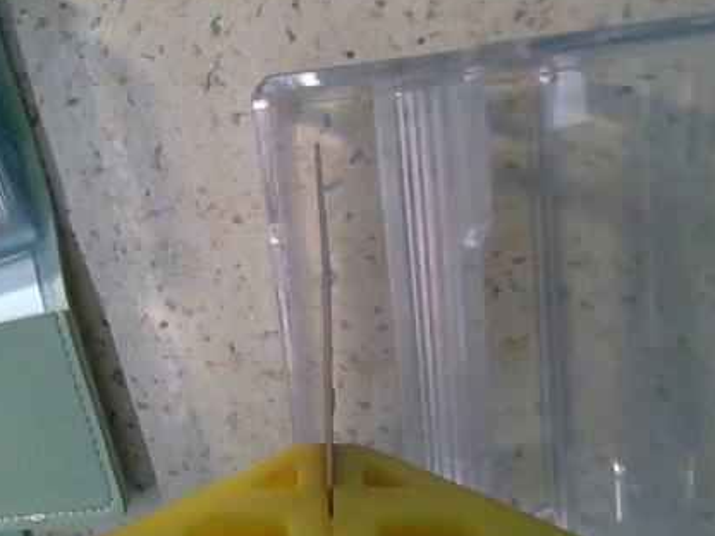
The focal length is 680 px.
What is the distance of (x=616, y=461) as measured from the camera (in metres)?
0.155

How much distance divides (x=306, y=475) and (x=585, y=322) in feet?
0.291

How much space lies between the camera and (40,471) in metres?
0.178

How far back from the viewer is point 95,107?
15.9cm

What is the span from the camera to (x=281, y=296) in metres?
0.161

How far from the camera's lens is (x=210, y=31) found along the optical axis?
149 millimetres

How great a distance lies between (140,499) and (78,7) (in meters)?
0.129

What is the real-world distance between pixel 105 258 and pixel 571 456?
0.121 meters

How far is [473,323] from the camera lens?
0.150m

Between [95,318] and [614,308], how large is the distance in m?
0.126

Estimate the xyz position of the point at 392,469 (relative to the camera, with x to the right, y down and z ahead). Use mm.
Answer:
(4, 24, 83)

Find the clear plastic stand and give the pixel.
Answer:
[509, 243]

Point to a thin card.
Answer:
[327, 294]

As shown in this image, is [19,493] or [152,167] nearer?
[152,167]

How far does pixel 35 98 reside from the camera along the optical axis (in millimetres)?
161

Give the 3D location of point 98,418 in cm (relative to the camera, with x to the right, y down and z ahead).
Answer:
(-6.6, 3.8, 17.0)

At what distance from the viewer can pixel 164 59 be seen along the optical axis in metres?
0.153

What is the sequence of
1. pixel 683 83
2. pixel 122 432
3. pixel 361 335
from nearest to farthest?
pixel 683 83
pixel 361 335
pixel 122 432
